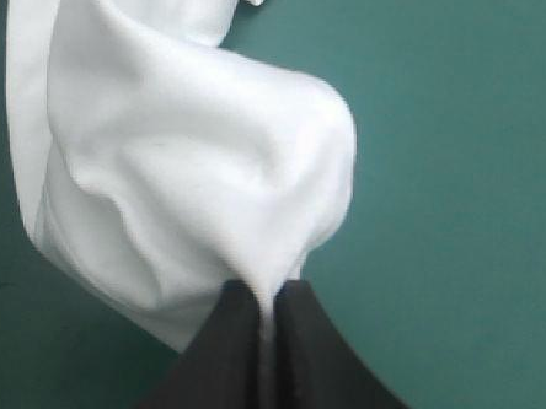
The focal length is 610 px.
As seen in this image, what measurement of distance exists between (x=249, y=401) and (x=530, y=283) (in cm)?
15.9

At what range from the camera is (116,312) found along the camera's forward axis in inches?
7.88

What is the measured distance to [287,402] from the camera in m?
0.096

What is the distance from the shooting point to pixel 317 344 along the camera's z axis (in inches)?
3.67

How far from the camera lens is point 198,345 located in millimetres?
93

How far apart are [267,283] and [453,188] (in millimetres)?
129

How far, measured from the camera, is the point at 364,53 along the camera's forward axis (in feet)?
0.732

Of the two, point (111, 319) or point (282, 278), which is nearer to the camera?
point (282, 278)

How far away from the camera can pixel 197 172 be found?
0.405ft

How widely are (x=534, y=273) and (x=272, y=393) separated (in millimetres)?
144

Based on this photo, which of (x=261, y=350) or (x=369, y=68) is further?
(x=369, y=68)

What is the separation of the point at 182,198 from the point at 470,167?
0.451ft

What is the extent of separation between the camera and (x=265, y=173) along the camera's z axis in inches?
4.88

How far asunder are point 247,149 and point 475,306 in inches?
5.10

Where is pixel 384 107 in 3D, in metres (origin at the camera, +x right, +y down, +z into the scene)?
(0.041, -0.036, 0.222)

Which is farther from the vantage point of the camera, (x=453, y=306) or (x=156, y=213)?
(x=453, y=306)

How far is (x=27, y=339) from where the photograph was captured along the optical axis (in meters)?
0.197

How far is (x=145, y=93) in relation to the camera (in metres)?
0.127

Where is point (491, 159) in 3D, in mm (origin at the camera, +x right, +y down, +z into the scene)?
(80, -17, 226)

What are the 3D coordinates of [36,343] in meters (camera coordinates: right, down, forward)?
(-0.076, 0.044, 0.197)
